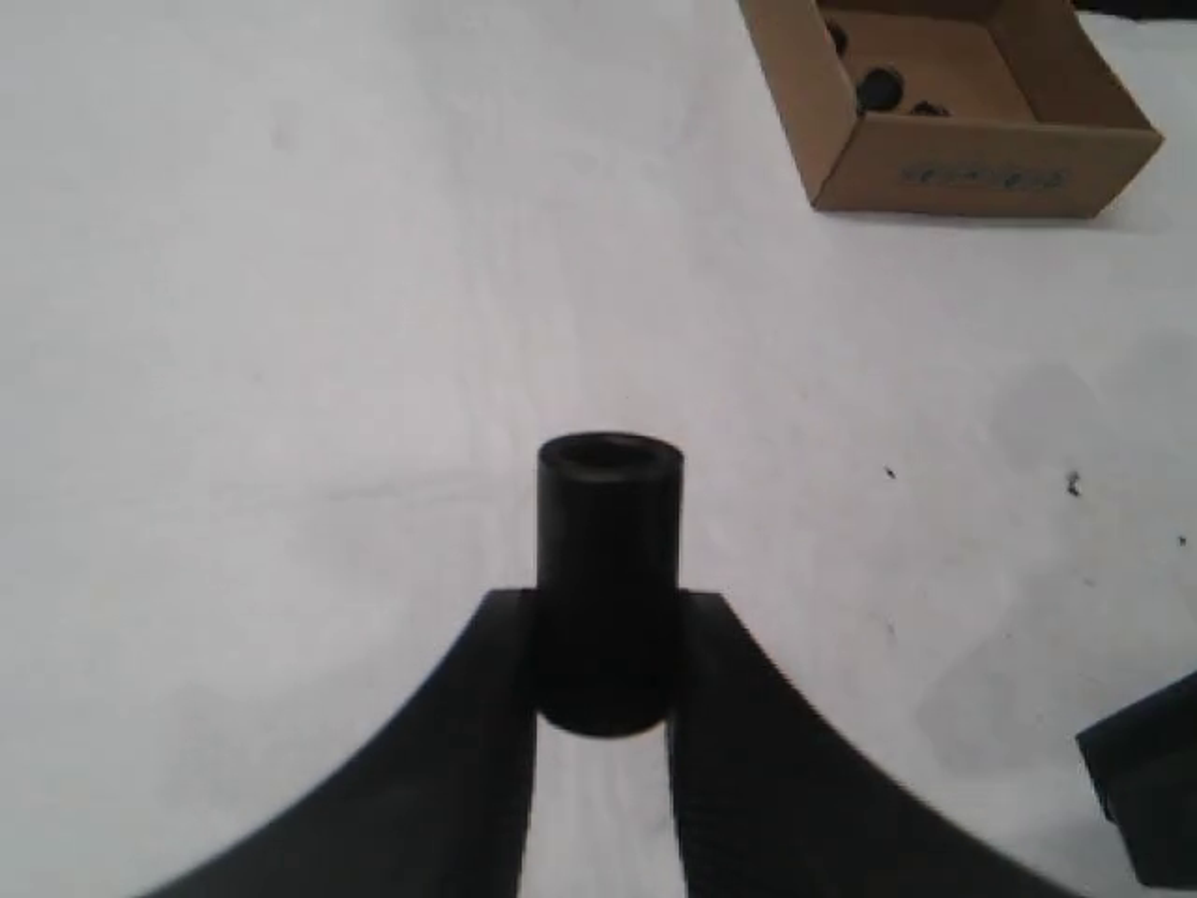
Question: Along its longest axis, how long is the black sleeve located at x=608, y=571?
Answer: 3.8 centimeters

Question: Would you mind estimating how wide the black sleeve located at x=608, y=571 is?
Answer: 1.7 centimeters

